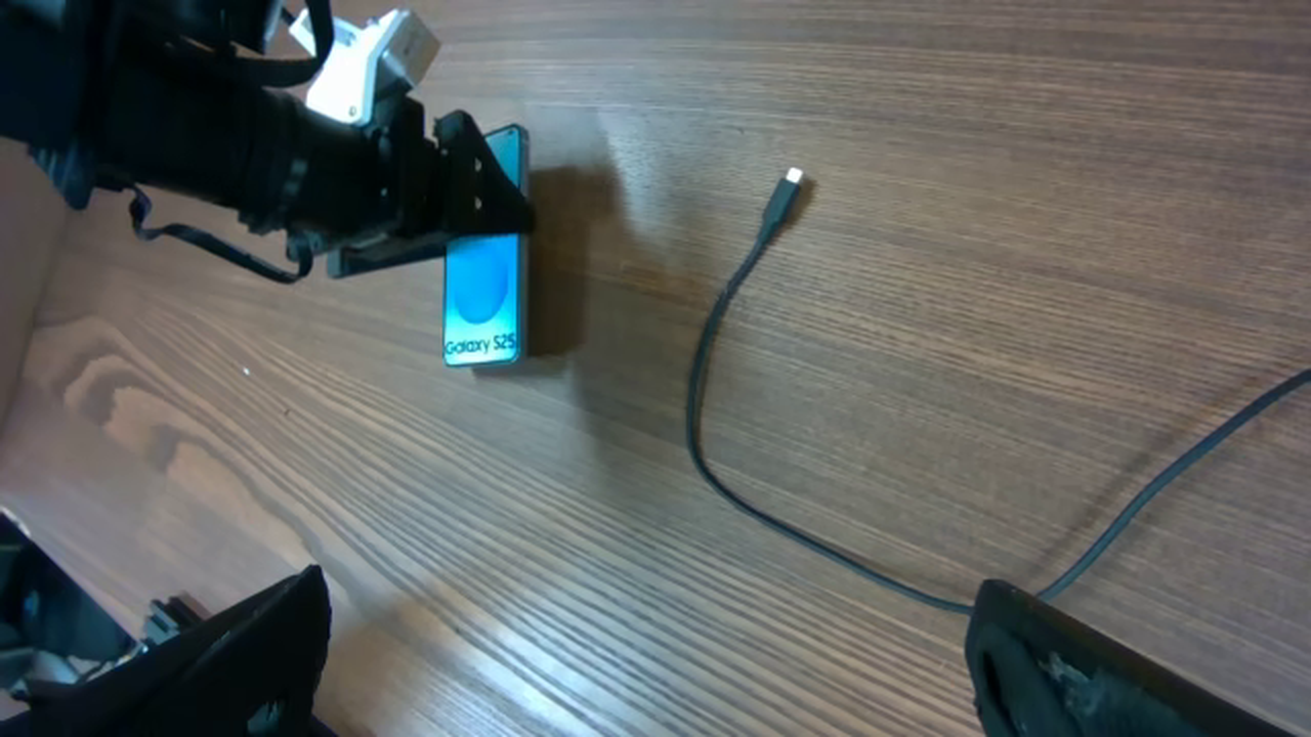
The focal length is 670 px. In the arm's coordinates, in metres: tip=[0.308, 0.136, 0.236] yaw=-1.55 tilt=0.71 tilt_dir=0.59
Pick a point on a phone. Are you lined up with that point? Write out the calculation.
Phone: at (484, 297)
Spot straight below the gripper: (869, 515)
Gap right in the image ≈ -0.211 m
Gap up in the image ≈ 0.121 m
Image right, in the arm's axes = (cos(yaw), sin(yaw)) = (cos(-1.55), sin(-1.55)) = (0.021, -1.000)
Image up, in the arm's axes = (-sin(yaw), cos(yaw)) = (1.000, 0.021)
Move = gap right · image right + gap up · image up = -0.211 · (0.021, -1.000) + 0.121 · (1.000, 0.021) = (0.117, 0.214) m
Target = tip + move = (0.308, 0.136) + (0.117, 0.214) = (0.425, 0.350) m
Distance to move = √(0.117² + 0.214²) = 0.244 m
Lined up (within 0.02 m)? 0.244 ≥ 0.02, so no
